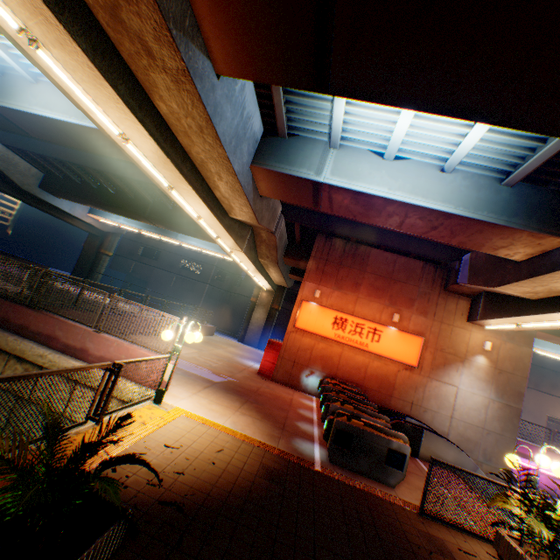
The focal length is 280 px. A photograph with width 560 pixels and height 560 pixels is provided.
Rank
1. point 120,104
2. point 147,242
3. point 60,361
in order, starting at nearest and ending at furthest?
point 120,104 < point 60,361 < point 147,242

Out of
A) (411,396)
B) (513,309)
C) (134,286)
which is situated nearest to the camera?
(513,309)

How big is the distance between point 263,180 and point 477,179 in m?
6.81

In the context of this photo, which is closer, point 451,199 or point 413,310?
point 451,199

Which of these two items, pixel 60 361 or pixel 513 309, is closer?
pixel 60 361

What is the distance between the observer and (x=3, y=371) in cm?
838

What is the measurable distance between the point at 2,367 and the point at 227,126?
9.66 m

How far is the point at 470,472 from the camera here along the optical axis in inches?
235

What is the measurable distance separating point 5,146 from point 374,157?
1064 inches

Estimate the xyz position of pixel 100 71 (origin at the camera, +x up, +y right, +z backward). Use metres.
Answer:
(3.81, -3.28, -5.11)

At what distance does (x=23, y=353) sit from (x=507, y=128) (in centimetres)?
1316

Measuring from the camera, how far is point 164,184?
9188mm

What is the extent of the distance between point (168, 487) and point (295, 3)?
776 centimetres

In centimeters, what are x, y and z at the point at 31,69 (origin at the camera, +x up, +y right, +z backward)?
(815, -961, -1084)

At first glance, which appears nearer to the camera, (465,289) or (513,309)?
(513,309)

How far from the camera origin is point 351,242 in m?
16.4

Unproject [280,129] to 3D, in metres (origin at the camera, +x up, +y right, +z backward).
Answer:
(4.89, 0.01, -9.13)

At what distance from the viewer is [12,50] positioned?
1012 cm

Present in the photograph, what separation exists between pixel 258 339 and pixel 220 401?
2009 cm

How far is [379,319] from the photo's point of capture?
50.4ft

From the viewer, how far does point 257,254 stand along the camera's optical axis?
18859 millimetres

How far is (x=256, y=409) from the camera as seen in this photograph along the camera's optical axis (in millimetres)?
9422

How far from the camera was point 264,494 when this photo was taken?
4.95m
